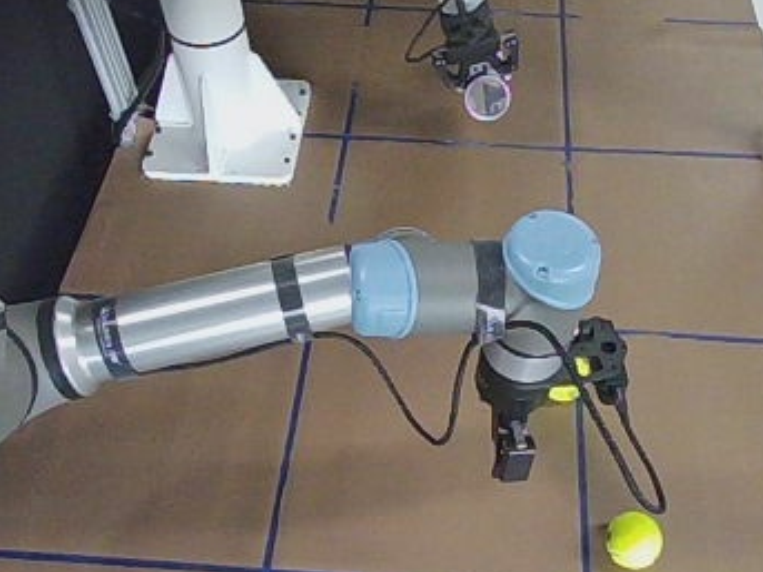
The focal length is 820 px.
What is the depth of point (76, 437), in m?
1.127
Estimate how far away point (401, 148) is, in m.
1.461
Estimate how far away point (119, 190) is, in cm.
139.8
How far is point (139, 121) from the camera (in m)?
1.457
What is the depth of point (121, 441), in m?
1.126
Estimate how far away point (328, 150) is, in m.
1.457
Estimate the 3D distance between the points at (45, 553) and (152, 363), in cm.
44.2
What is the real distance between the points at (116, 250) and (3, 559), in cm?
51.2
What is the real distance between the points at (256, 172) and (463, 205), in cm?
36.0
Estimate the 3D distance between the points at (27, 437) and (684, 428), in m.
0.902
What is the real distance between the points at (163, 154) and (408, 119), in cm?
44.0
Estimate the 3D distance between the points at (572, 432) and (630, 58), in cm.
86.0
